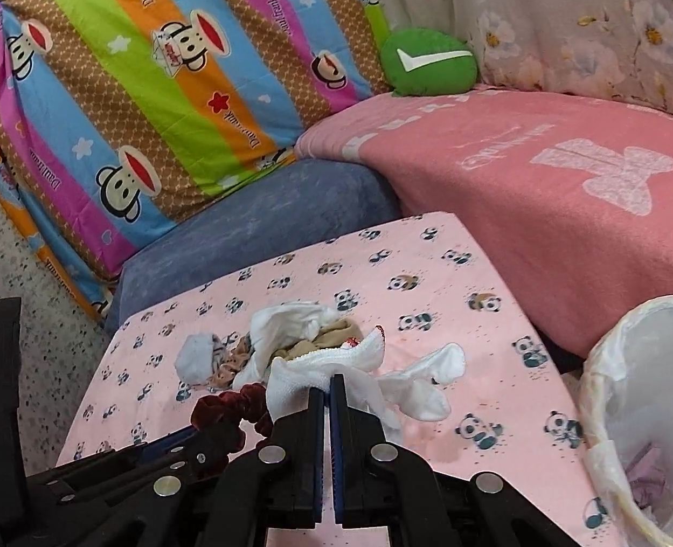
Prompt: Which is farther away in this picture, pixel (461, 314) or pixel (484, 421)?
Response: pixel (461, 314)

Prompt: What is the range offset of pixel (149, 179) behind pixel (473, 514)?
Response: 77.7 centimeters

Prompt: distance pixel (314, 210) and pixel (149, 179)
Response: 51.4 centimeters

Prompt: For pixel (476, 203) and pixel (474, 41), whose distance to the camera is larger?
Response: pixel (474, 41)

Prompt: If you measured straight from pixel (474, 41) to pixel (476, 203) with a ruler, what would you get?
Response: 87.1 centimeters

